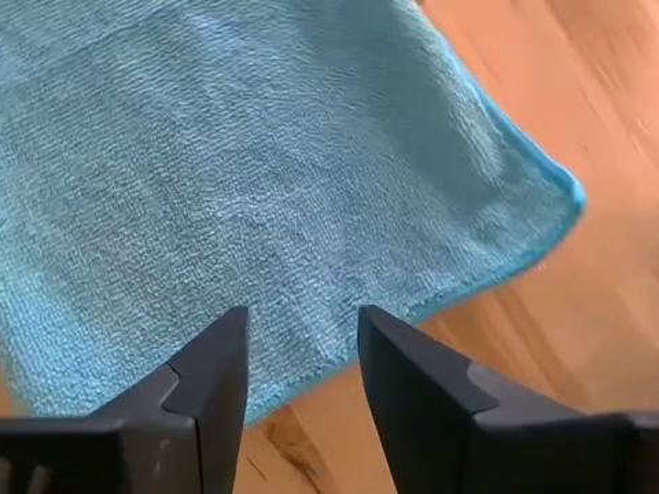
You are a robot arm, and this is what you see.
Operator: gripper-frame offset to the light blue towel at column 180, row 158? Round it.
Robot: 4 centimetres to the left, 3 centimetres up and 7 centimetres forward.
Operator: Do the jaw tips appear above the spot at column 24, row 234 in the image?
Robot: No.
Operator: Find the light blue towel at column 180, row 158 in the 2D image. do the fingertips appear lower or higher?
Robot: Lower.
